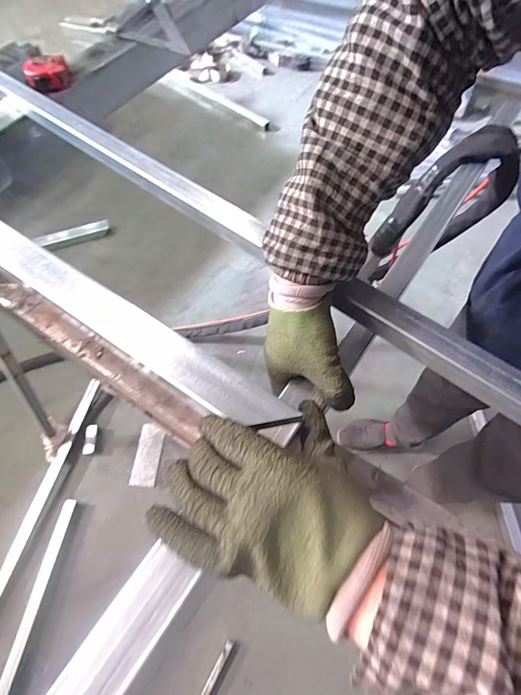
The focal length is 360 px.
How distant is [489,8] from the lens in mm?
215

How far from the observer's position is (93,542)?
104.6cm

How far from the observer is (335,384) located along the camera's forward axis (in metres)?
0.33

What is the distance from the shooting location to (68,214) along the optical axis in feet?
5.62

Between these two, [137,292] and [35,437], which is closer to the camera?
[35,437]

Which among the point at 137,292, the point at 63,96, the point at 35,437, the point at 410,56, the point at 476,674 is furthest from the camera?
the point at 137,292

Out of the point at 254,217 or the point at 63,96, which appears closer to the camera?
the point at 63,96

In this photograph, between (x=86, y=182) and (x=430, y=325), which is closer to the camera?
(x=430, y=325)

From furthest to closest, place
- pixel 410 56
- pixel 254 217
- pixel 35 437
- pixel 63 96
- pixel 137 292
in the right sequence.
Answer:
1. pixel 254 217
2. pixel 137 292
3. pixel 35 437
4. pixel 63 96
5. pixel 410 56

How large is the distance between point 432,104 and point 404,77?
0.090ft

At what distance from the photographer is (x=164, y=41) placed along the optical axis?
2.354 ft

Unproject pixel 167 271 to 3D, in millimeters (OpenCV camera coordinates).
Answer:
(-375, -307, 1460)

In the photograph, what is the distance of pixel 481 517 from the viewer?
959 millimetres

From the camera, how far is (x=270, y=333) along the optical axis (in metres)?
0.35

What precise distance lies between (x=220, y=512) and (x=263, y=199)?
1.62 metres

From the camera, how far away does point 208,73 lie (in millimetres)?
2095

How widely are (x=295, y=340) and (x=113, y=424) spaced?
102.5cm

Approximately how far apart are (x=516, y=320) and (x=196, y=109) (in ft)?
6.94

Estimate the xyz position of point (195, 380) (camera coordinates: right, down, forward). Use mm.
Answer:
(-55, 28, 306)

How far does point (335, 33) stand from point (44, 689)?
2.96 meters

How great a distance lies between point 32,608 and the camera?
0.96 meters

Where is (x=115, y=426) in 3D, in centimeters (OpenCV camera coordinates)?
(-47.2, 25.8, 117.9)

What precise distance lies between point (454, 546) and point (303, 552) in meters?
0.09
